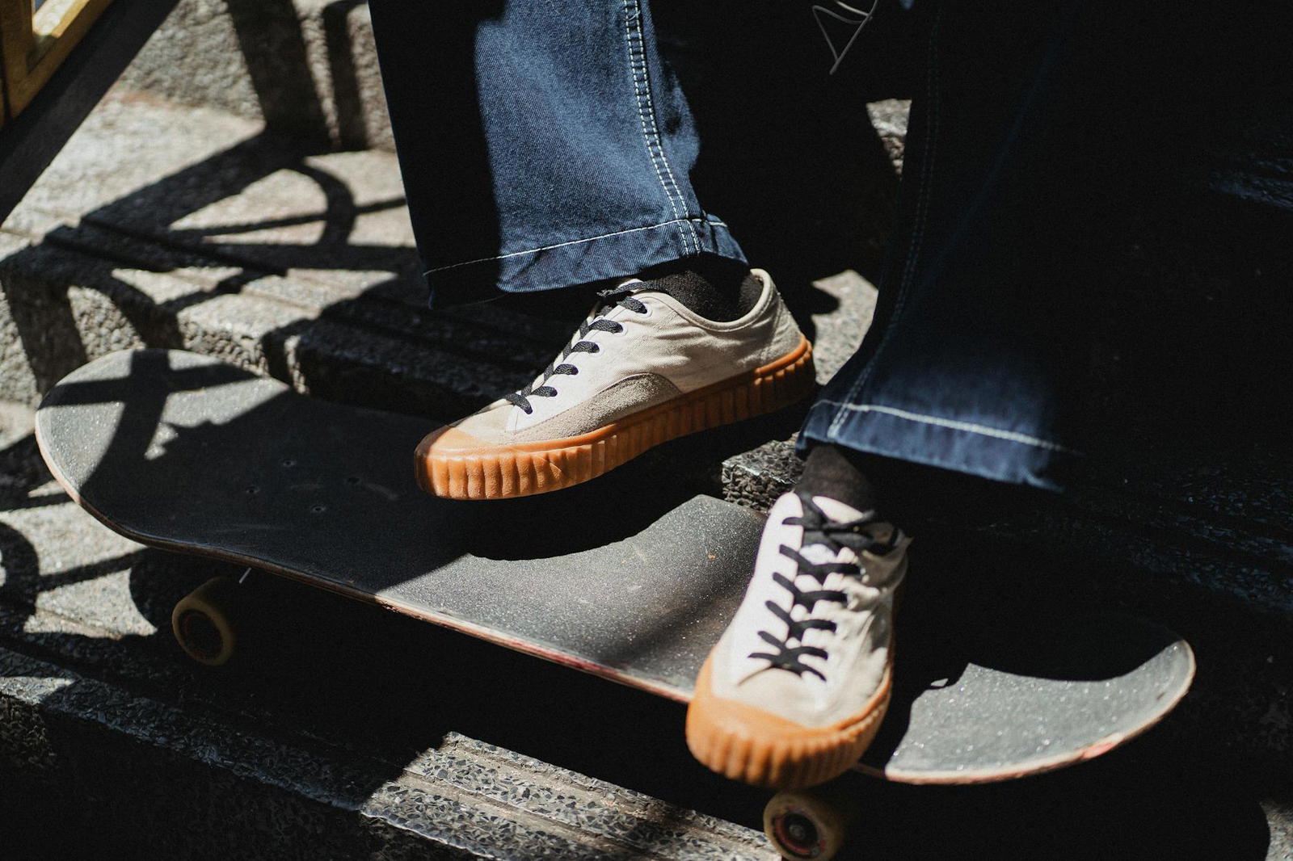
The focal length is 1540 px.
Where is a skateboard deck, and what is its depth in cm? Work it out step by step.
Location: (549, 560)
Edges: (36, 420), (1161, 715)
Apparent span = sqrt((1161 - 36)**2 + (715 - 420)**2) = 1163 px
Physical span ~ 75.5 cm
Depth = focal length * physical span / apparent span = 1540 * 75.5 / 1163 = 100.0 cm
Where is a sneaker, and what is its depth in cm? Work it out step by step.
Location: (622, 393)
Edges: (420, 475), (797, 327)
Apparent span = sqrt((797 - 420)**2 + (475 - 327)**2) = 405 px
Physical span ~ 25.6 cm
Depth = focal length * physical span / apparent span = 1540 * 25.6 / 405 = 97.3 cm
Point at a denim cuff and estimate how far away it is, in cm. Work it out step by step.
Location: (579, 260)
Edges: (432, 288), (730, 234)
Apparent span = sqrt((730 - 432)**2 + (288 - 234)**2) = 303 px
Physical span ~ 19.5 cm
Depth = focal length * physical span / apparent span = 1540 * 19.5 / 303 = 99.1 cm
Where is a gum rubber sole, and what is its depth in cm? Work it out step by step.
Location: (613, 438)
Edges: (423, 489), (814, 380)
Apparent span = sqrt((814 - 423)**2 + (489 - 380)**2) = 406 px
Physical span ~ 25.7 cm
Depth = focal length * physical span / apparent span = 1540 * 25.7 / 406 = 97.5 cm
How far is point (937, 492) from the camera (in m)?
0.856
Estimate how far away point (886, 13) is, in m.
0.983
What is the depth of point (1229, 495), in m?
0.981
